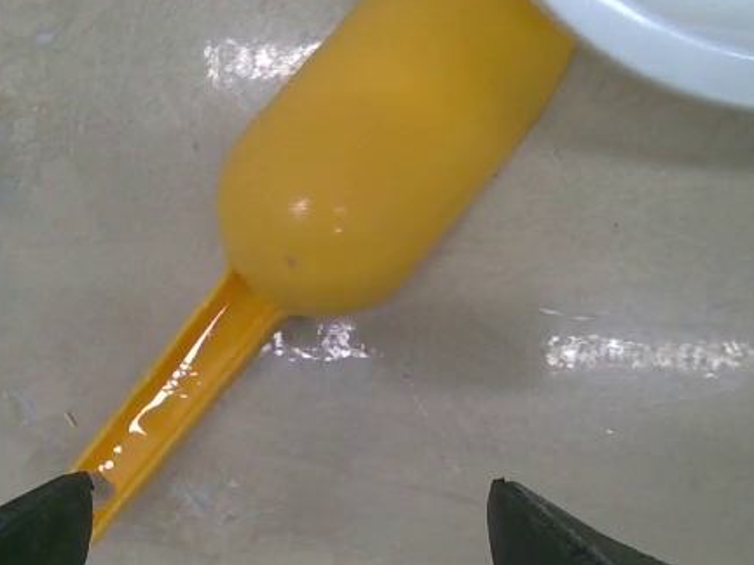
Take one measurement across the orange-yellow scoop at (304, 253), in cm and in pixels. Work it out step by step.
Actual size ~ 4.8 cm
Edge pixels: (222, 179), (363, 306)
Size in the image = sqrt((363 - 222)**2 + (306 - 179)**2) = 190 px
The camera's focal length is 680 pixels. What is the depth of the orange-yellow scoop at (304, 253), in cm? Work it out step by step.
Depth = focal length * actual size / size in the image = 680 * 4.8 / 190 = 17.2 cm
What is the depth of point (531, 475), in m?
0.219
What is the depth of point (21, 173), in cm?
21.7
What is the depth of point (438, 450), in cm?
22.2
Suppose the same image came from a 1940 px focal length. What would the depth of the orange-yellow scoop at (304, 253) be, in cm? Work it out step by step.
Depth = focal length * actual size / size in the image = 1940 * 4.8 / 190 = 49.0 cm
